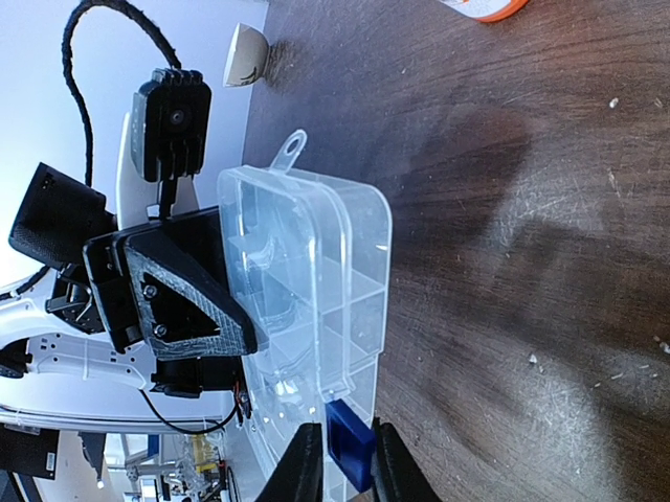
The actual distance between the surface at (225, 215) and the surface at (331, 121) is close to 17.9 cm.
The segment joining the surface at (239, 344) and the surface at (438, 431) has a length of 9.9 cm.
Between the surface at (611, 191) and the surface at (348, 80), the distance is 21.9 cm.
